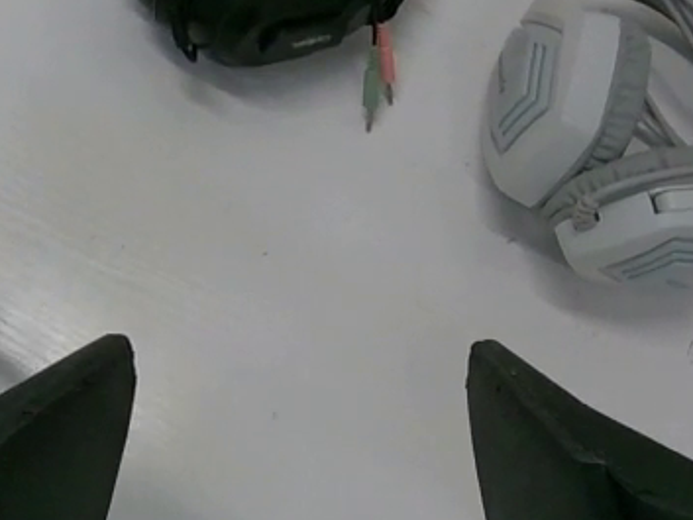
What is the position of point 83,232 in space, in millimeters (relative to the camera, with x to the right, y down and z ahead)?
(-130, -14, 377)

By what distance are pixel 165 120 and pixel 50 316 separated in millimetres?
118

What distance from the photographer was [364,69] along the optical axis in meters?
0.440

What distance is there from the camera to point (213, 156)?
1.325 ft

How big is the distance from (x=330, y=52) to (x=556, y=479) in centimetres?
37.6

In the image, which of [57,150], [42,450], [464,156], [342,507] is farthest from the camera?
[464,156]

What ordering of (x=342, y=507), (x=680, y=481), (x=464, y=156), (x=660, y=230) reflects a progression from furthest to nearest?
(x=464, y=156)
(x=342, y=507)
(x=660, y=230)
(x=680, y=481)

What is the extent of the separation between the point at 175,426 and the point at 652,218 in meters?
0.235

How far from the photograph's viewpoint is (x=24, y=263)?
0.367 meters

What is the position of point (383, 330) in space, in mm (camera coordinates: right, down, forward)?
(19, 36, 395)

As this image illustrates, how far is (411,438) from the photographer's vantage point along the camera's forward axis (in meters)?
0.380

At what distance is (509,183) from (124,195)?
193 millimetres

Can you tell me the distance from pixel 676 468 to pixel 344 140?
0.350 metres

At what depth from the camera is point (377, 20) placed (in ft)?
1.334

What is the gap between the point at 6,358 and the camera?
1.155ft

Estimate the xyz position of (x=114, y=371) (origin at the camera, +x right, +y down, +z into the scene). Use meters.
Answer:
(-0.041, 0.020, 0.135)

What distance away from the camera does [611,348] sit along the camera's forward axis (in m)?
0.418

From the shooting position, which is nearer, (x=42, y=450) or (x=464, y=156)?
(x=42, y=450)

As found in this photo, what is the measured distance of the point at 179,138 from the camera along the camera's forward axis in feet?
1.323

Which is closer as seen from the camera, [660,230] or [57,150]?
[660,230]

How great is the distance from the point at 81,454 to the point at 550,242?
0.350 m

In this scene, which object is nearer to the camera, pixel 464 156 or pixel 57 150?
pixel 57 150

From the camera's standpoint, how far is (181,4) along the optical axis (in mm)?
370
